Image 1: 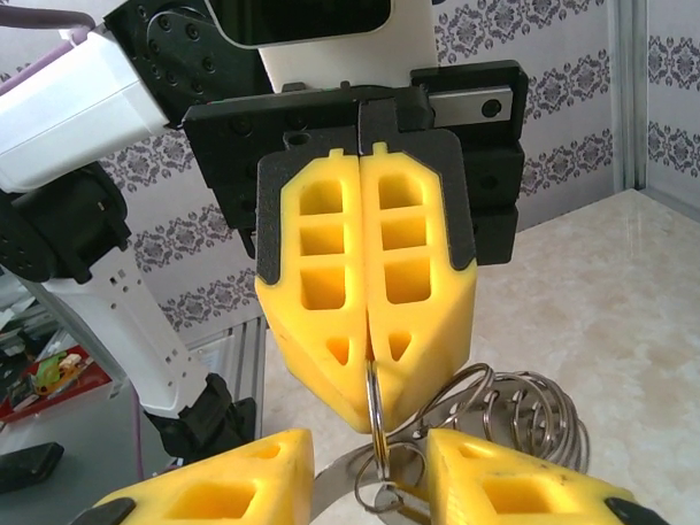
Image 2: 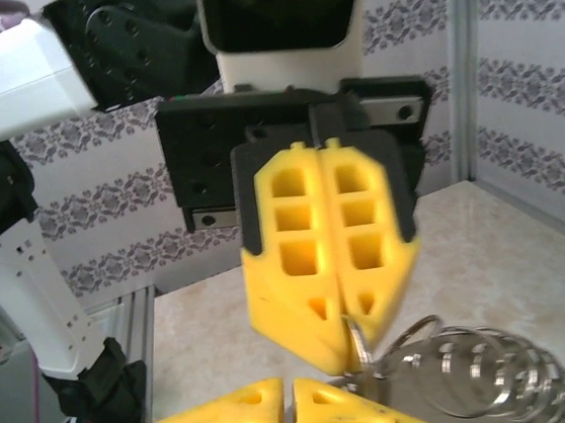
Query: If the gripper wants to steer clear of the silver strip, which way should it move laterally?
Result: Left.
